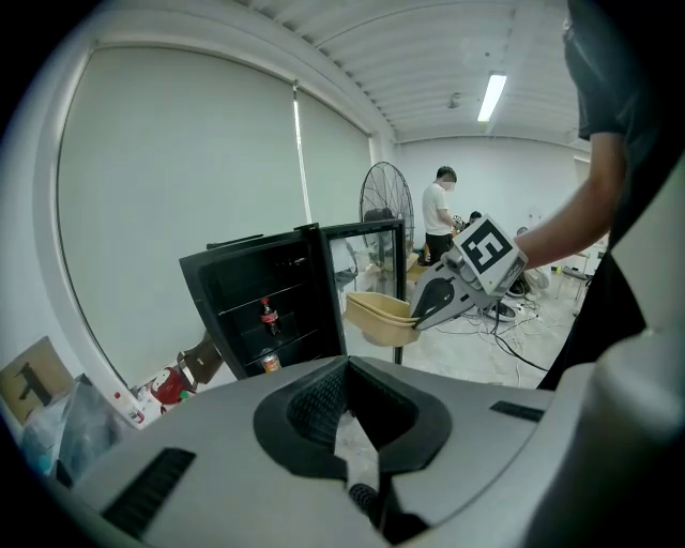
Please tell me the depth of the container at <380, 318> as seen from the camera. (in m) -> 0.261 metres
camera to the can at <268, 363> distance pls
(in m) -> 0.520 metres
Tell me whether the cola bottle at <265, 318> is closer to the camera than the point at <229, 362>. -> no
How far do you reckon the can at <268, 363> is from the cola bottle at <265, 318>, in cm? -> 17.1 centimetres
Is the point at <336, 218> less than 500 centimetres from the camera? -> yes
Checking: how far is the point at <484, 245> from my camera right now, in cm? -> 16.2 centimetres
